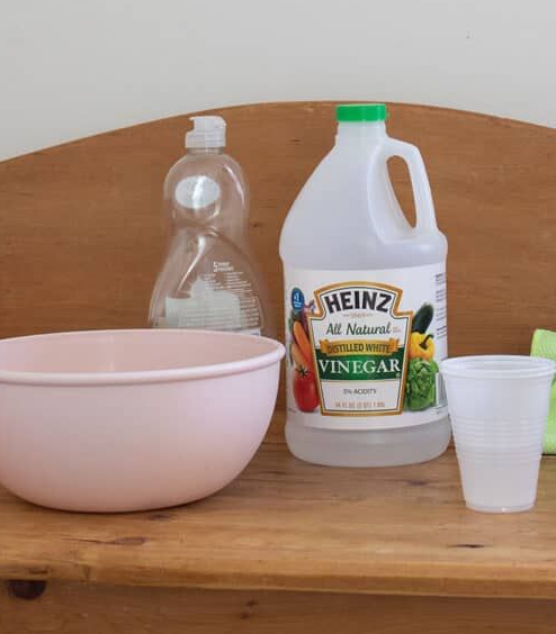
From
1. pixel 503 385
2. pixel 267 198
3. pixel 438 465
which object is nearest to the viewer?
pixel 503 385

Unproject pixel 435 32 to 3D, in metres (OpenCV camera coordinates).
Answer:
(0.16, -0.29, 1.21)

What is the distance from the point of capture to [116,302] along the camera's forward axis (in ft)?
4.02

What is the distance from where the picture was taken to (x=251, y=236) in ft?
3.92

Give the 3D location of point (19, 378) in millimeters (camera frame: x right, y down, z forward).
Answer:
(-175, 41, 835)

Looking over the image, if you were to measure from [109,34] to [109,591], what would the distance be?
685 millimetres

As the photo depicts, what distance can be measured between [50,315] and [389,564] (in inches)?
23.4

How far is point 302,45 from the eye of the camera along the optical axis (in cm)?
124

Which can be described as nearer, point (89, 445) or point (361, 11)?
point (89, 445)

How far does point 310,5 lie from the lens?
1233 millimetres

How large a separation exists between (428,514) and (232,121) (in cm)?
49

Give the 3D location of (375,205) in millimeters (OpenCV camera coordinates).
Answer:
(81, -93, 1013)

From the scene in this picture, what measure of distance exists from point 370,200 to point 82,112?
1.36 feet

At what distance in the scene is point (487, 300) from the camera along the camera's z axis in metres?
1.16

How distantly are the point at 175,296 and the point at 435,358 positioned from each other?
0.26m

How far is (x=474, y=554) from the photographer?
764 millimetres

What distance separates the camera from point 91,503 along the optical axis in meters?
0.87

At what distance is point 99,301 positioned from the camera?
48.3 inches

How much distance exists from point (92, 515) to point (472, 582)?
0.29 meters

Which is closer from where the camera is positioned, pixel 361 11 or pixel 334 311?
pixel 334 311

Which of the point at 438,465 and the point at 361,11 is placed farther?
the point at 361,11

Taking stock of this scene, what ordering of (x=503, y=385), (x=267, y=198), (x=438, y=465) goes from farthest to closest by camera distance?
(x=267, y=198), (x=438, y=465), (x=503, y=385)

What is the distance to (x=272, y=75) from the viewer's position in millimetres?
1246
